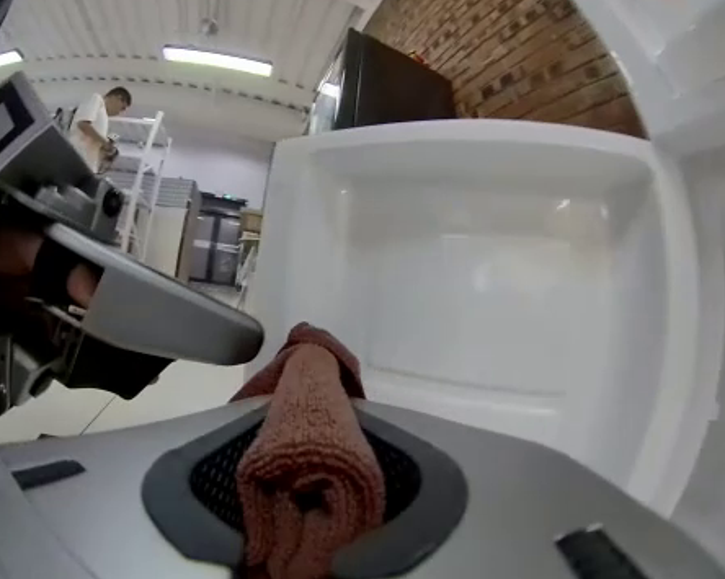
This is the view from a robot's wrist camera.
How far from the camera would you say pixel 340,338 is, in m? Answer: 0.182 meters.
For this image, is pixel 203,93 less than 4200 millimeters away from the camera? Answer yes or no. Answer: Yes.
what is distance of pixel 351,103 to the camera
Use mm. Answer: 508 millimeters.
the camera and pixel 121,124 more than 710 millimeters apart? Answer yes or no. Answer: Yes.
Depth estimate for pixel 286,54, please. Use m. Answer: 1.898 meters.
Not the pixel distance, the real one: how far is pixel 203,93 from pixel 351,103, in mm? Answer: 3278 millimeters.
